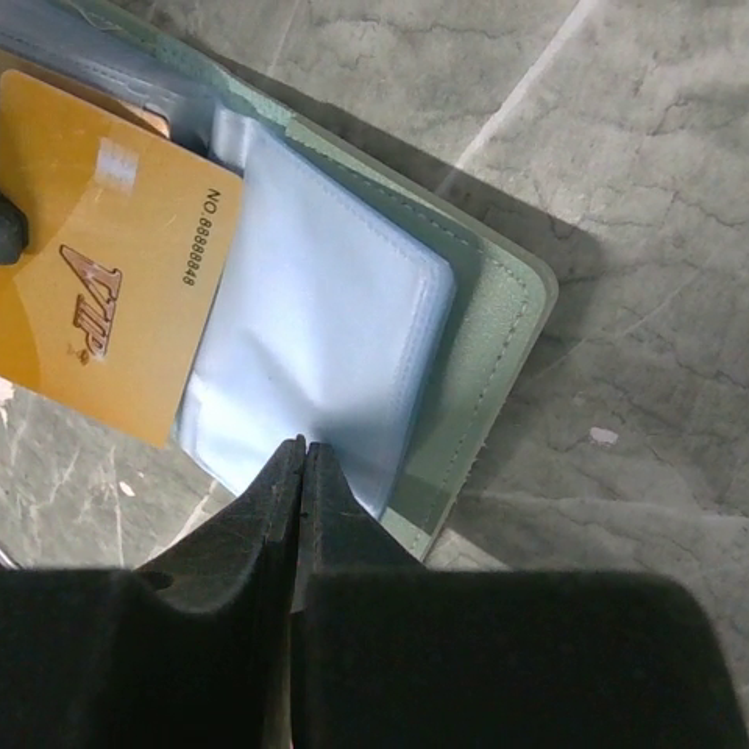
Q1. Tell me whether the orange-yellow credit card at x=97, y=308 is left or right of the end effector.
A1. For the orange-yellow credit card at x=97, y=308, it's left.

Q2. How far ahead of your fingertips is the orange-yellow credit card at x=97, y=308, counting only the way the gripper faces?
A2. Around 3.3 centimeters forward.

